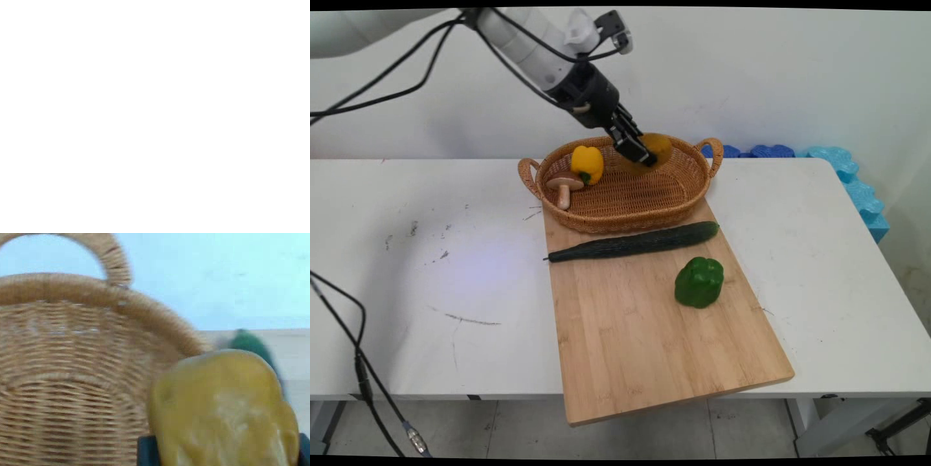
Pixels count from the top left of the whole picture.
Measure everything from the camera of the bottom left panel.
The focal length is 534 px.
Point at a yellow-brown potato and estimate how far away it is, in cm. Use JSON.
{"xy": [228, 447], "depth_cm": 17.0}
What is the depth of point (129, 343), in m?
0.391
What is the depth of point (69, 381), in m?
0.405
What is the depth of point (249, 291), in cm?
45.7
